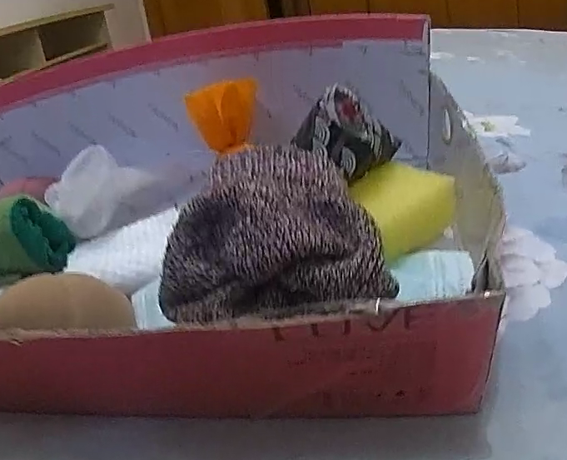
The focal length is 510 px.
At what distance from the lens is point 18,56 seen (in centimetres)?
156.5

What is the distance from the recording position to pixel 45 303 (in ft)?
0.539

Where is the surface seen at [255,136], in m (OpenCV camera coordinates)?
(-0.016, -0.054, 0.289)

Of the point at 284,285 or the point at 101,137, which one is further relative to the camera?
the point at 101,137

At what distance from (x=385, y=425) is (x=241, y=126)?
150mm

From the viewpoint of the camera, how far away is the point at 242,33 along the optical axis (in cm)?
25.1

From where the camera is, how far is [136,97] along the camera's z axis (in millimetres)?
279

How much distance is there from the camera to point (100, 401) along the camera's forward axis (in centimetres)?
16.4

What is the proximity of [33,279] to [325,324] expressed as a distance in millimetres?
110

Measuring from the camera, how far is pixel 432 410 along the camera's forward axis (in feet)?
0.495

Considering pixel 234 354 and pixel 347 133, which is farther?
pixel 347 133

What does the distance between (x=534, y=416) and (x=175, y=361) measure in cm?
11.5

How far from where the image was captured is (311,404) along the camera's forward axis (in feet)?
0.502

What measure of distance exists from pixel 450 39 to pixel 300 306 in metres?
1.014

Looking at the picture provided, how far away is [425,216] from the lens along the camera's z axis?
207 mm

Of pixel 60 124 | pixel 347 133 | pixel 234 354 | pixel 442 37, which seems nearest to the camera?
pixel 234 354

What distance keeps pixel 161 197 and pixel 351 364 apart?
0.181 m

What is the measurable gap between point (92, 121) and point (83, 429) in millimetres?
189

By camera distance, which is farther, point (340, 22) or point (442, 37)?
point (442, 37)

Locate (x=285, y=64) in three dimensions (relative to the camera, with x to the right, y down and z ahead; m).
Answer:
(0.001, -0.088, 0.259)

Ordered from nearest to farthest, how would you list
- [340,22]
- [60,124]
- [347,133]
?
[347,133]
[340,22]
[60,124]

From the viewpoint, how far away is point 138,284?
0.692ft

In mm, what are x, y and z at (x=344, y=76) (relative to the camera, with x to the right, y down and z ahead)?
(30, -82, 258)
